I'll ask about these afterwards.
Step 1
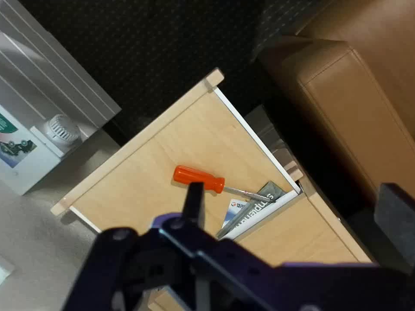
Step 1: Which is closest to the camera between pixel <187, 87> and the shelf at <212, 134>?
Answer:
The shelf at <212, 134>
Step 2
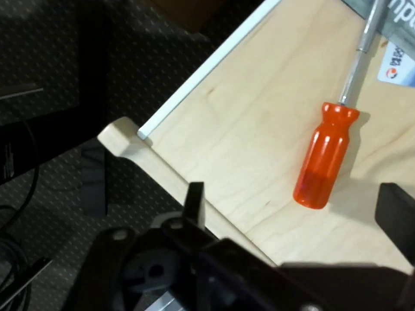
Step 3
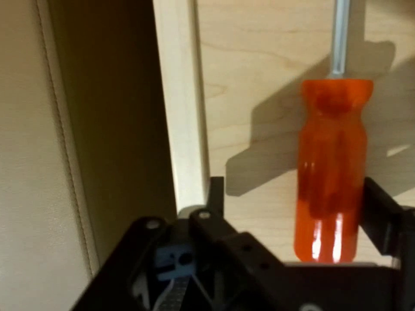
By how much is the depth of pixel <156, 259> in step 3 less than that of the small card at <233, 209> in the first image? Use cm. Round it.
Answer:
48 cm
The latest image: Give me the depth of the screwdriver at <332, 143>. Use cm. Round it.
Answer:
Around 13 cm
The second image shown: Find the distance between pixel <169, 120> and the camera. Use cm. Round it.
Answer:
Around 27 cm
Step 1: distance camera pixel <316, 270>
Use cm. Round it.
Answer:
Around 9 cm
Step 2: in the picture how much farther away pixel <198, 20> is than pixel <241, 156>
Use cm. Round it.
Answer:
Around 45 cm
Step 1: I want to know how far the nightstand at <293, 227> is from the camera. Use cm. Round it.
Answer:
Around 56 cm
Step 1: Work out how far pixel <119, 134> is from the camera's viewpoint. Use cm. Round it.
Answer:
Around 123 cm
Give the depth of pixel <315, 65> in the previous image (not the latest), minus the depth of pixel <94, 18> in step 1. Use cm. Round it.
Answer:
-91 cm
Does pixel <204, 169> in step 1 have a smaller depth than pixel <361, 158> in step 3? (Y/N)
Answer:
N
